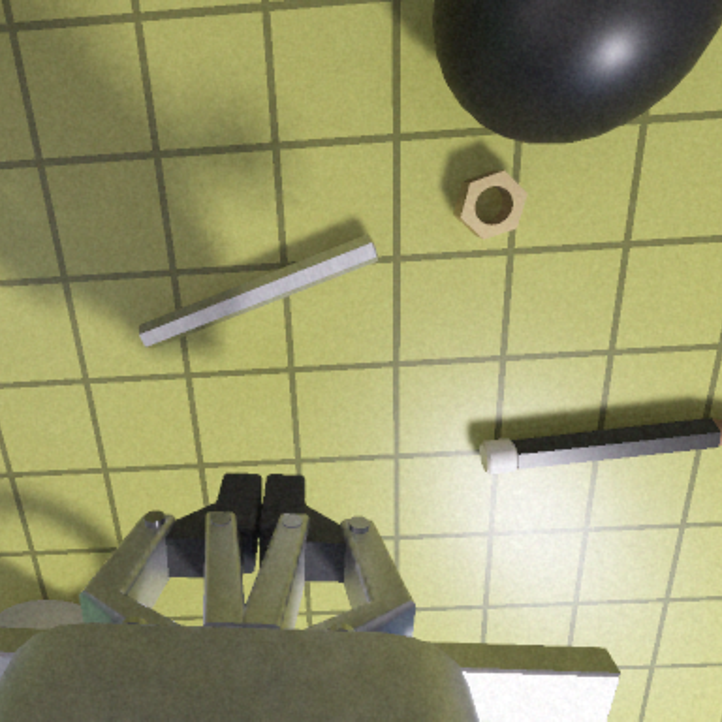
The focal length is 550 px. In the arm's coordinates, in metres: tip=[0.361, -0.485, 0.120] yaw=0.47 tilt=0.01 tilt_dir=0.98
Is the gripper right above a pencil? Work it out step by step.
Pencil: pixel (615, 442)
Spot straight below the gripper: (272, 427)
Offset right in the picture ≈ 0.109 m
Offset up in the picture ≈ 0.003 m
Picture right, in the arm's axes = (cos(yaw), sin(yaw)) = (cos(0.47), sin(0.47)) = (0.892, 0.453)
Picture up, in the arm's axes = (-sin(yaw), cos(yaw)) = (-0.453, 0.892)
Move = offset right · picture right + offset up · picture up = 0.109 · (0.892, 0.453) + 0.003 · (-0.453, 0.892) = (0.096, 0.052) m
Goal = tip + move = (0.361, -0.485) + (0.096, 0.052) = (0.457, -0.433) m
Distance to move = √(0.096² + 0.052²) = 0.109 m
Lined up (within 0.02 m)? 0.109 ≥ 0.02, so no
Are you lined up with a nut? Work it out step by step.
Nut: pixel (506, 211)
Spot straight below the gripper: (272, 427)
Offset right in the picture ≈ 0.066 m
Offset up in the picture ≈ 0.072 m
Picture right, in the arm's axes = (cos(yaw), sin(yaw)) = (cos(0.47), sin(0.47)) = (0.892, 0.453)
Picture up, in the arm's axes = (-sin(yaw), cos(yaw)) = (-0.453, 0.892)
Move = offset right · picture right + offset up · picture up = 0.066 · (0.892, 0.453) + 0.072 · (-0.453, 0.892) = (0.026, 0.094) m
Goal = tip + move = (0.361, -0.485) + (0.026, 0.094) = (0.387, -0.391) m
Distance to move = √(0.026² + 0.094²) = 0.098 m
Lined up (within 0.02 m)? 0.098 ≥ 0.02, so no
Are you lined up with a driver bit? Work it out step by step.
Driver bit: pixel (260, 292)
Spot straight below the gripper: (272, 427)
Offset right in the picture ≈ -0.004 m
Offset up in the picture ≈ 0.048 m
Picture right, in the arm's axes = (cos(yaw), sin(yaw)) = (cos(0.47), sin(0.47)) = (0.892, 0.453)
Picture up, in the arm's axes = (-sin(yaw), cos(yaw)) = (-0.453, 0.892)
Move = offset right · picture right + offset up · picture up = -0.004 · (0.892, 0.453) + 0.048 · (-0.453, 0.892) = (-0.025, 0.041) m
Goal = tip + move = (0.361, -0.485) + (-0.025, 0.041) = (0.336, -0.444) m
Distance to move = √((-0.025)² + 0.041²) = 0.048 m
Lined up (within 0.02 m)? 0.048 ≥ 0.02, so no
